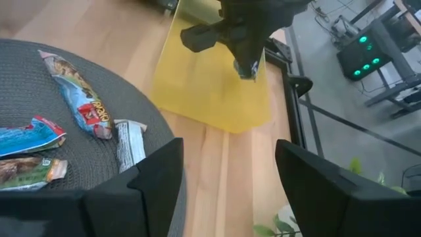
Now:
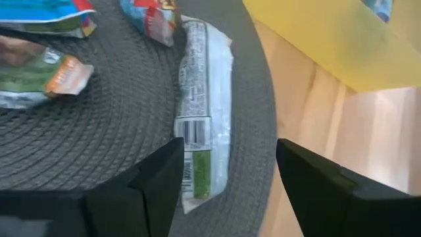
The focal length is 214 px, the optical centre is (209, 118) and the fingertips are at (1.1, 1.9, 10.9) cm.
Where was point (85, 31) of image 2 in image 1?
[59, 143]
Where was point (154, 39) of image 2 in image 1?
[100, 137]
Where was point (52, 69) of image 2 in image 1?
[47, 168]
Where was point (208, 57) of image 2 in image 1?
[130, 141]
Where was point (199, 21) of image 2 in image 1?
[124, 121]
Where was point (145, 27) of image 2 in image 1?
[94, 133]
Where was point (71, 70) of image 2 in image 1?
[57, 166]
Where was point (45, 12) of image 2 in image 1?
[40, 141]
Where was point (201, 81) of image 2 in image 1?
[128, 154]
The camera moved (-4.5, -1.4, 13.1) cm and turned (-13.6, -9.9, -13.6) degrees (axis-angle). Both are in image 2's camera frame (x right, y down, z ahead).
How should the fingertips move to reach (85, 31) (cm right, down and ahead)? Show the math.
In image 1: (59, 143)
Lens distortion: small
Corrected for the turn = (59, 143) rotated by (13.6, 9.9, 13.6) degrees = (111, 63)
Shift in y = 63 − 31 = 32 px
Pixels from centre = 63 − 118 = -55 px
Depth = (focal length × move down − pixels from centre × move ahead) / shift = (214 × (-1.4) − (-55) × 13.1) / 32 = (-299.6 − (-720.5)) / 32 = 420.9 / 32 = 13.2 cm
Right of the camera = (x − centre x) × depth / focal length = (85 − 209) × 13.2 / 214 = -7.6 cm
Down from the camera = (y − centre y) × depth / focal length = (31 − 118) × 13.2 / 214 = -5.4 cm
From the fingertips = (right, down, depth) − fingertips = (-7.6, -5.4, 13.2) − (1.1, 1.9, 10.9) = (-8.7, -7.3, 2.3) cm
Would the fingertips close on that exact spot? no
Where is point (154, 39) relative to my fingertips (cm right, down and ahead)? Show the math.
In image 1: (100, 137)
Lens distortion: small
Corrected for the turn = (100, 137) rotated by (13.6, 9.9, 13.6) degrees = (146, 66)
Shift in y = 66 − 39 = 27 px
Pixels from centre = 66 − 118 = -52 px
Depth = (focal length × move down − pixels from centre × move ahead) / shift = (214 × (-1.4) − (-52) × 13.1) / 27 = (-299.6 − (-681.2)) / 27 = 381.6 / 27 = 14.1 cm
Right of the camera = (x − centre x) × depth / focal length = (154 − 209) × 14.1 / 214 = -3.6 cm
Down from the camera = (y − centre y) × depth / focal length = (39 − 118) × 14.1 / 214 = -5.2 cm
From the fingertips = (right, down, depth) − fingertips = (-3.6, -5.2, 14.1) − (1.1, 1.9, 10.9) = (-4.7, -7.1, 3.2) cm
Would the fingertips close on that exact spot? no
